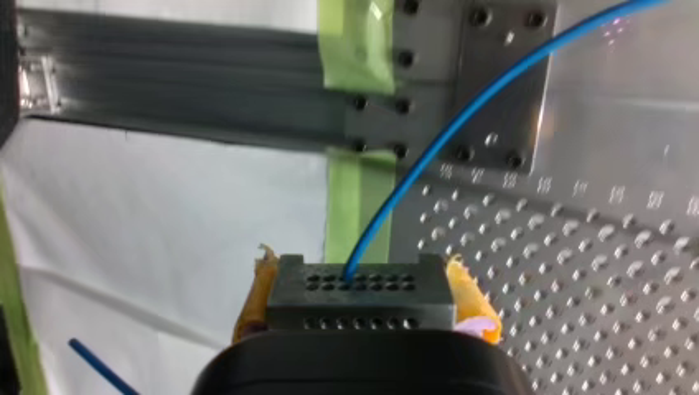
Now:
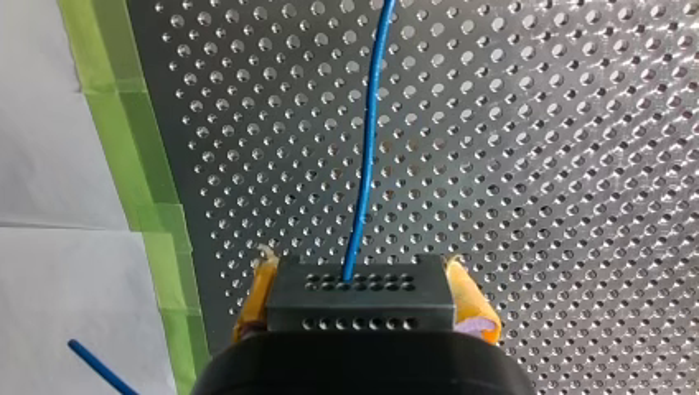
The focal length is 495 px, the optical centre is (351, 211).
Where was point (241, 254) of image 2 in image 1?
out of view
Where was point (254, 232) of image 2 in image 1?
out of view
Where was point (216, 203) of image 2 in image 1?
out of view
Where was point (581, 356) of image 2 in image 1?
out of view
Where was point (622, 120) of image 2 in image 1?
out of view
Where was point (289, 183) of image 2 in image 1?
out of view
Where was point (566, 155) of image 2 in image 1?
out of view
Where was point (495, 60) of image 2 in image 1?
out of view
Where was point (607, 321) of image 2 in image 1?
out of view
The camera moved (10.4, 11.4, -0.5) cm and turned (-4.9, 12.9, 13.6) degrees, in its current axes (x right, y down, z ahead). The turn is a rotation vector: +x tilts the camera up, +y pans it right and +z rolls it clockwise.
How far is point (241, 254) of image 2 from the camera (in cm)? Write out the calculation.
Same point in image 1: out of view, so can't triangulate
Estimated depth ≈ 43.3 cm
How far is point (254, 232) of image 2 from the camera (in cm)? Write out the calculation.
Same point in image 1: out of view, so can't triangulate
Estimated depth ≈ 41.9 cm
